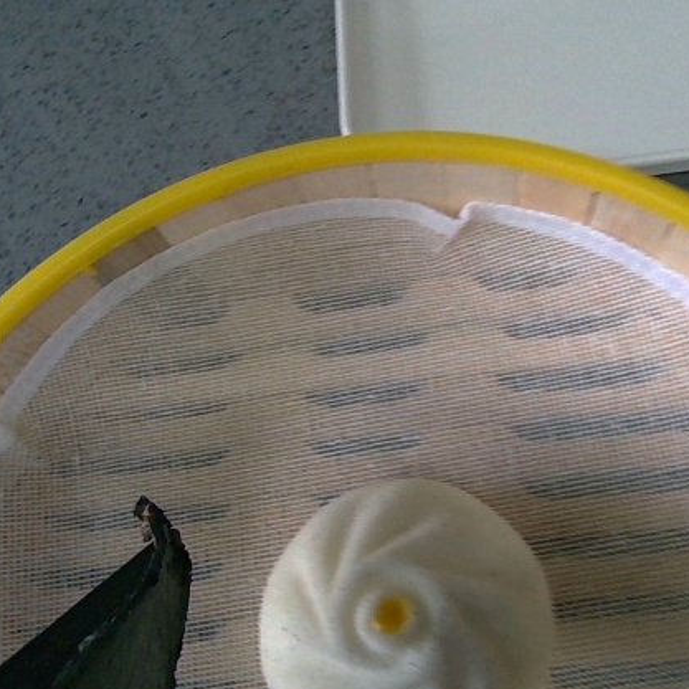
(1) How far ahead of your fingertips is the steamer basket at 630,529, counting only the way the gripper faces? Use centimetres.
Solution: Still 3.6 centimetres.
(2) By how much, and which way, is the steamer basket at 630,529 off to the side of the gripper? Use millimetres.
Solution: I'd say 44 millimetres right.
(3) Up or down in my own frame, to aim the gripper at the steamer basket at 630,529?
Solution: Go down.
